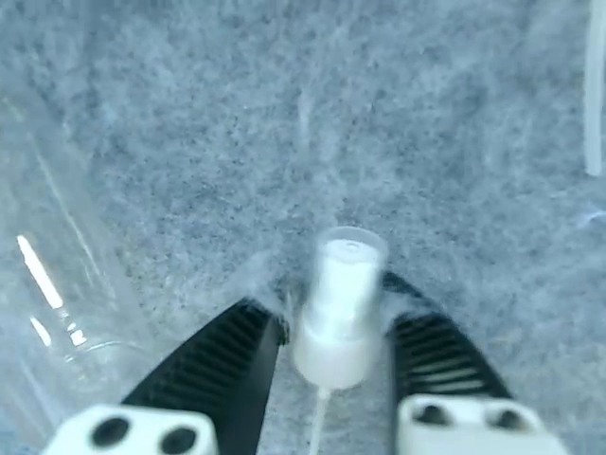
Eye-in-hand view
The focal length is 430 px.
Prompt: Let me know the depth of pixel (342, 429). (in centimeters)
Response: approx. 15.7 cm

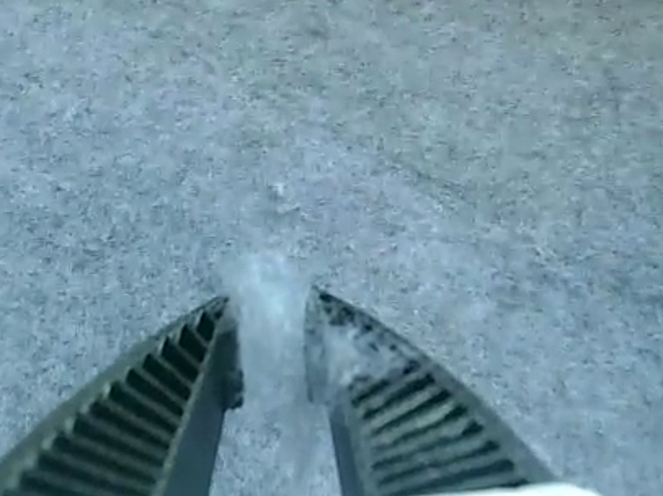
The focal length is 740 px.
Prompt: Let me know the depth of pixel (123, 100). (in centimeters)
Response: approx. 28.9 cm

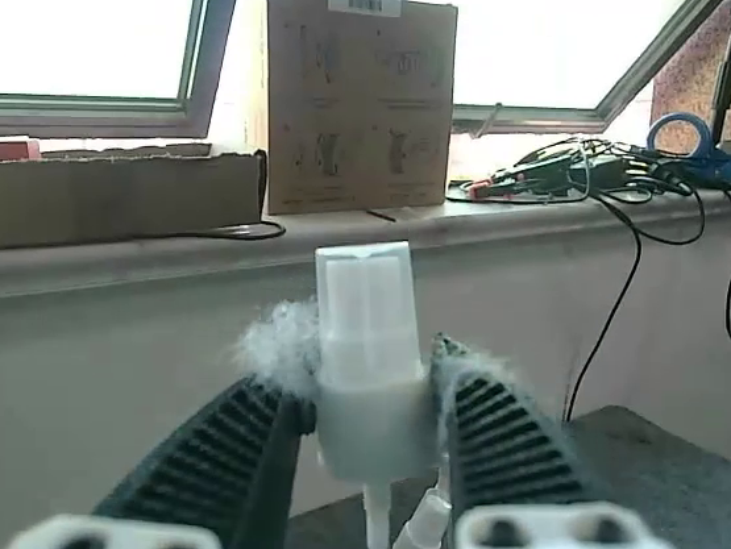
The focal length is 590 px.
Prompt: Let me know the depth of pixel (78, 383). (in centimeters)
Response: approx. 41.8 cm

